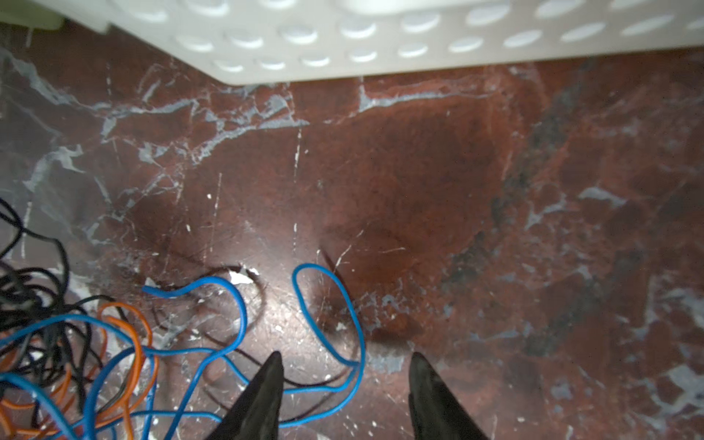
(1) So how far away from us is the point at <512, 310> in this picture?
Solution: Around 10.0 cm.
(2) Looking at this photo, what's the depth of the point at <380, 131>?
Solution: About 9.9 cm from the camera.
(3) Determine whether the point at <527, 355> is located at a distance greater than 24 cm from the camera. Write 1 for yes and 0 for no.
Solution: 0
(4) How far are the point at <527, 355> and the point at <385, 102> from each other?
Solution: ~11.2 cm
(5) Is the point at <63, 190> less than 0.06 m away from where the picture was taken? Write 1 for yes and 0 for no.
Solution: 0
